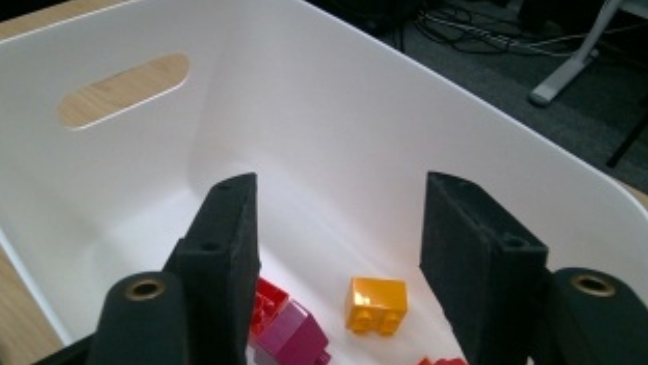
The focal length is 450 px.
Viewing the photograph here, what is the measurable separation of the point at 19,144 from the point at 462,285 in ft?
0.751

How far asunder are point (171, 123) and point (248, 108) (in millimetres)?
53

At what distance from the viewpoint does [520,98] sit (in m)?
1.629

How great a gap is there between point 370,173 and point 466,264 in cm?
19.7

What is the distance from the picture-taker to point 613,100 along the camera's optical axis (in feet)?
5.533

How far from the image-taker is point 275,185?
0.342 metres

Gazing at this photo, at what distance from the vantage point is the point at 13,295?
10.52 inches

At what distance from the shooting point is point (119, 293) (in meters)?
0.064

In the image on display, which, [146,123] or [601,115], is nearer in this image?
[146,123]

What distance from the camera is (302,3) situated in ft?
0.816

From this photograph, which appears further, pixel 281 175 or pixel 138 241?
pixel 281 175

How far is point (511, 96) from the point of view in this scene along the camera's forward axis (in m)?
1.630

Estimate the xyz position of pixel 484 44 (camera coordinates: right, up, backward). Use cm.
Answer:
(65.2, 56.2, -185.0)

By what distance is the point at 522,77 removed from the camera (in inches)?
67.65

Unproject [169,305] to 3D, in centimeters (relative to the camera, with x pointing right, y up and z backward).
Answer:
(-2.1, -1.7, -6.2)

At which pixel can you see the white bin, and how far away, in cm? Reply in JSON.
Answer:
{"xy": [302, 96], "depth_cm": 28.2}

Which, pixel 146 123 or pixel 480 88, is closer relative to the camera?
pixel 146 123

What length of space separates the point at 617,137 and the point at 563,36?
605 millimetres
